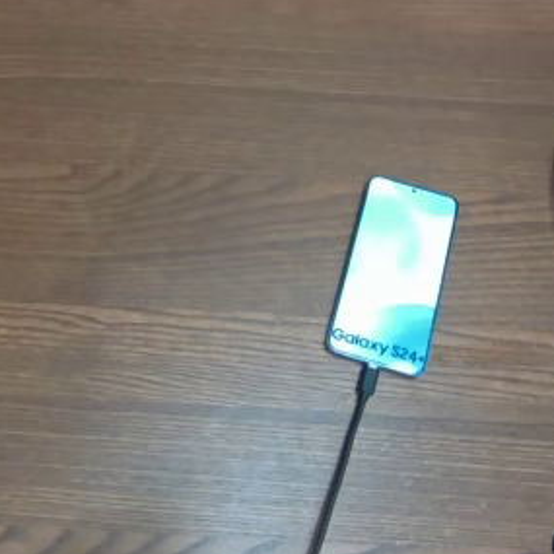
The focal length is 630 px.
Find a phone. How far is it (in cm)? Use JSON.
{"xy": [380, 331], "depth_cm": 47.4}
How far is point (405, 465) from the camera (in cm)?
45.1
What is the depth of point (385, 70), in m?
0.560
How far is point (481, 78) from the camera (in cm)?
56.3
